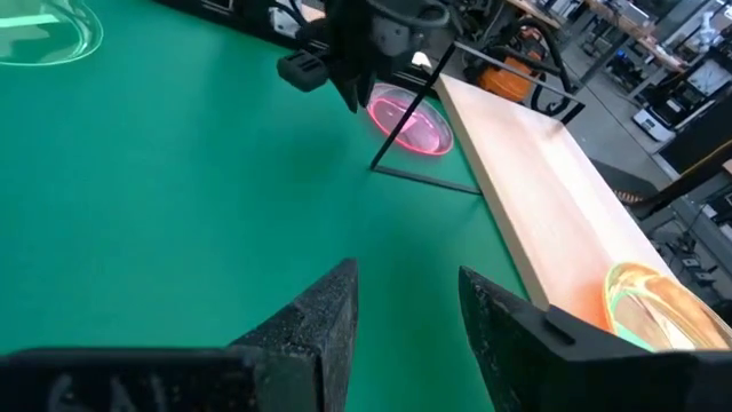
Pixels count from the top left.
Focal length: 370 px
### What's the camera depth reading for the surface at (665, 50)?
472.0 centimetres

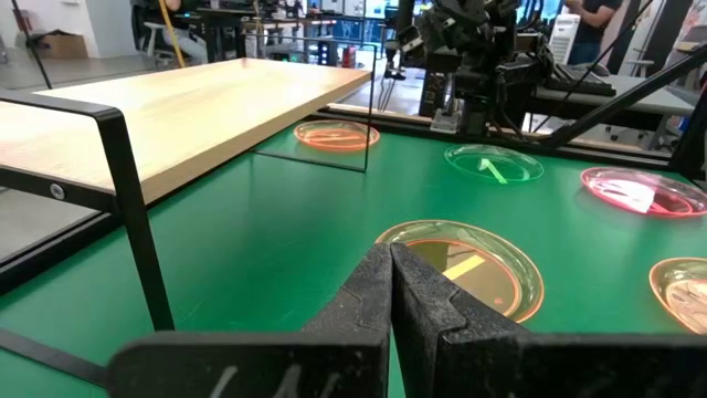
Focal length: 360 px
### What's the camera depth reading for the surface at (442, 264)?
36.3 centimetres

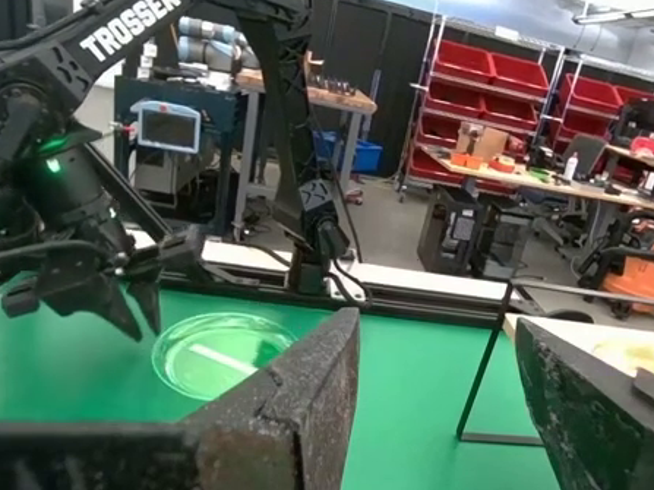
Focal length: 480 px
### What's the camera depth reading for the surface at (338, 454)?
8.4 centimetres

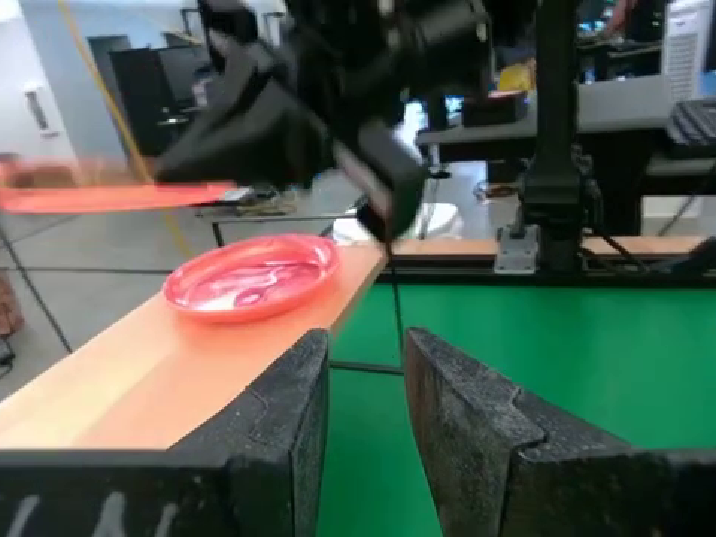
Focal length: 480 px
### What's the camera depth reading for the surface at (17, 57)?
507.9 centimetres

